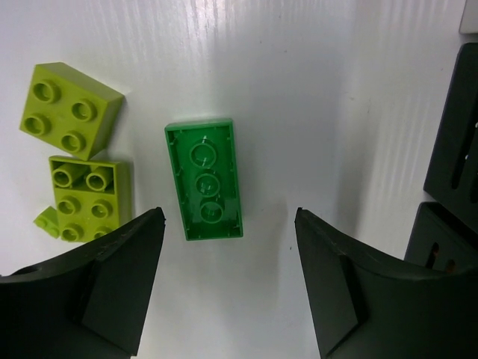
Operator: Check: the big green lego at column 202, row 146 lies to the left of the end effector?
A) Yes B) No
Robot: A
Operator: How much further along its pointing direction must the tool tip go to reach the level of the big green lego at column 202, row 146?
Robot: 0.023 metres
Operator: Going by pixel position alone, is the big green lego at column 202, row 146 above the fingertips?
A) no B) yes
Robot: B
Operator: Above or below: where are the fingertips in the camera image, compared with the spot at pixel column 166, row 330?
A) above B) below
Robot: A
